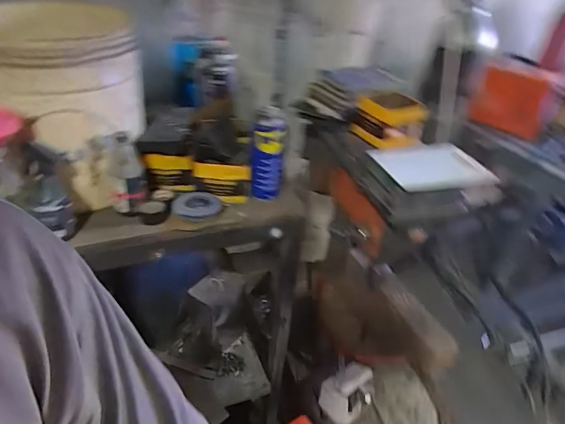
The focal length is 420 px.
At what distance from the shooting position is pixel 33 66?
2.129ft

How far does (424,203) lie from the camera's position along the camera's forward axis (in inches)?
33.38

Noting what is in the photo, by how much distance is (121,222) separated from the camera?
2.690 feet

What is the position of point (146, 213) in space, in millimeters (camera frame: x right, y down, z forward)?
(-268, 3, 819)

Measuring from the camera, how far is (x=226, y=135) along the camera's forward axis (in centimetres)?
97.6

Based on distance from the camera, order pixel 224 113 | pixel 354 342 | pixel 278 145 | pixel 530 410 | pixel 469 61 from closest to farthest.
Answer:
pixel 278 145 < pixel 224 113 < pixel 354 342 < pixel 469 61 < pixel 530 410

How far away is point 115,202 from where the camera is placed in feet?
2.68

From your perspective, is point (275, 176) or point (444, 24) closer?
point (275, 176)

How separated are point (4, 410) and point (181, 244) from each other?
2.052 feet

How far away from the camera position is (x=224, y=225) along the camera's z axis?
2.779 ft

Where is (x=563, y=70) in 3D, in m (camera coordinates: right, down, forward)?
(1.367, -0.687, 2.023)

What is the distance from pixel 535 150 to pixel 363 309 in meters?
1.04

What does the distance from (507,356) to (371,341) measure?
0.97m

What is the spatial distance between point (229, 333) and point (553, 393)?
4.509 feet

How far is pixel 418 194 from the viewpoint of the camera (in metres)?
0.83

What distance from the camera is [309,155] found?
139.3 centimetres

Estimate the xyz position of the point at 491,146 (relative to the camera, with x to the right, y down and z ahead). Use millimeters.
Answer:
(877, -276, 1750)

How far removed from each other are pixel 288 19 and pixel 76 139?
0.95 metres

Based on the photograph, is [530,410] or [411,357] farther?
[530,410]

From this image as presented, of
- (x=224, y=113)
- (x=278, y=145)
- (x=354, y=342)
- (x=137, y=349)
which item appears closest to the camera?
(x=137, y=349)

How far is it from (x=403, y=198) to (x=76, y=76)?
641 millimetres

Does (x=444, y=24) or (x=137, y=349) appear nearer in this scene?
(x=137, y=349)

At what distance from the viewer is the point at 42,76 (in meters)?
0.66
